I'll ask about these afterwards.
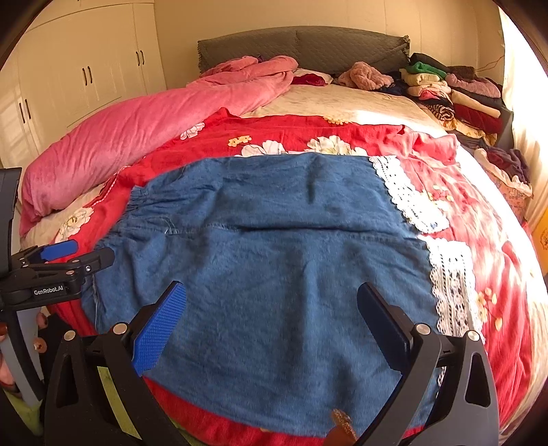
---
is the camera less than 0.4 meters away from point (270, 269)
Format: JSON {"result": true}
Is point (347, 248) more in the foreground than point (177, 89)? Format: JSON {"result": true}
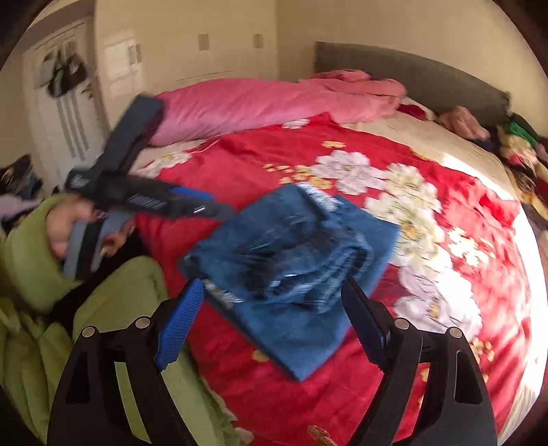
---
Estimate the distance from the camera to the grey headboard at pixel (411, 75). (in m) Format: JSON {"result_m": 1.253}
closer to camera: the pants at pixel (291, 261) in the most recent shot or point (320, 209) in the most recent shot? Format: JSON {"result": "pants at pixel (291, 261) in the most recent shot"}
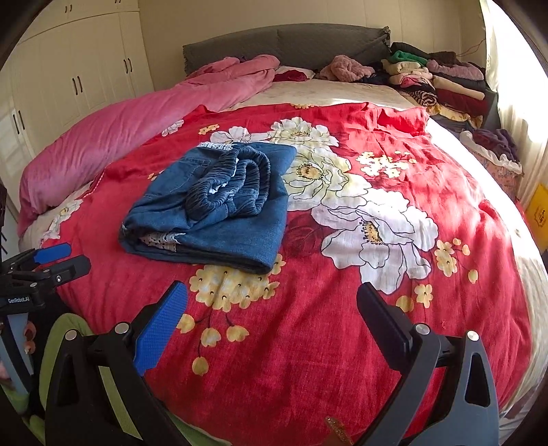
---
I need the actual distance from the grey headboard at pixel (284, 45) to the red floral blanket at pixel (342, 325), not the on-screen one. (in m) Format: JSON {"result_m": 2.229}
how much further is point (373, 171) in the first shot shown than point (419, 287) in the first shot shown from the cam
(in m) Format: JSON {"result_m": 0.168}
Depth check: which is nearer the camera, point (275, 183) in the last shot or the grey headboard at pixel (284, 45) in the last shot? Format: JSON {"result": "point (275, 183) in the last shot"}
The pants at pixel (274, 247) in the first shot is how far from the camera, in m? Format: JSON {"result_m": 0.226}
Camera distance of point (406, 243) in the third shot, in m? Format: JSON {"result_m": 0.187}
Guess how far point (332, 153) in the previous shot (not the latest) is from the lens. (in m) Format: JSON {"result_m": 0.455}
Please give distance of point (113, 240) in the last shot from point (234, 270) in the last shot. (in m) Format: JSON {"result_m": 0.200}
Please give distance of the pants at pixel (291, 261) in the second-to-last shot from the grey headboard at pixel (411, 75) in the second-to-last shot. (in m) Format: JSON {"result_m": 2.192}
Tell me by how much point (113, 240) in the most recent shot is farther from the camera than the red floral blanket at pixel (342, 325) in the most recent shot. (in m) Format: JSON {"result_m": 0.096}
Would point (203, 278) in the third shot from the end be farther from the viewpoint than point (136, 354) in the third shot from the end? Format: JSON {"result": true}
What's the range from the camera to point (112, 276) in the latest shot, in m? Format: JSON {"result_m": 0.198}
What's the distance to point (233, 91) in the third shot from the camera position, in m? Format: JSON {"result_m": 0.809}
